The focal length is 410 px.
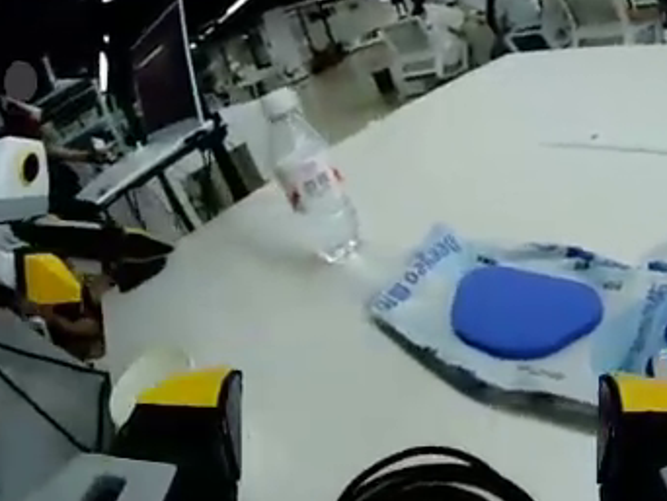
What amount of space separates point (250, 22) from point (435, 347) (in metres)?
5.491

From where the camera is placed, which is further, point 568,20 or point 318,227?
point 568,20

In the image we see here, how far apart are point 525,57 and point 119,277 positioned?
1.058 meters

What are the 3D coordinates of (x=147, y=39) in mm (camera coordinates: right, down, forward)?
(-435, -437, 757)

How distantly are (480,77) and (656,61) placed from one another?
427 millimetres

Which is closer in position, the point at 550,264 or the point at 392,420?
the point at 392,420

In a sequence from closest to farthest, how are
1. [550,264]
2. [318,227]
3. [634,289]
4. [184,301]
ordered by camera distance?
[634,289] → [550,264] → [318,227] → [184,301]

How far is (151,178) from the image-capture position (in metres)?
0.657

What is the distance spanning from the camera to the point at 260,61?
493.3 cm

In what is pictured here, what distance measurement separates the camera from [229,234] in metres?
0.616

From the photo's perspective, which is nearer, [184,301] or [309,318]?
[309,318]

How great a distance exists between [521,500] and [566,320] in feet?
0.379

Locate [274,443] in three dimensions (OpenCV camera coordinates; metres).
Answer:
(-0.045, 0.131, 0.256)

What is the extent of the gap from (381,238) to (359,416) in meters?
0.216

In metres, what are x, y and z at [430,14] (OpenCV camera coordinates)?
(0.693, -1.822, 2.740)

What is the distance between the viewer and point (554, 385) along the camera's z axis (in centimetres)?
18.6

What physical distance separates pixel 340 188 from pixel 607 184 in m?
0.265

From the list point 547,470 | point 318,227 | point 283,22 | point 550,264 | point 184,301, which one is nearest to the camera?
point 547,470

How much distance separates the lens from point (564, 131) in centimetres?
46.2

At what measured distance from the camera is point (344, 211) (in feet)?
1.333

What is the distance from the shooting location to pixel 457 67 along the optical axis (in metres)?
2.978

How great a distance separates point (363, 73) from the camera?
16.164 ft

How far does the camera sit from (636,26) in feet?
5.289
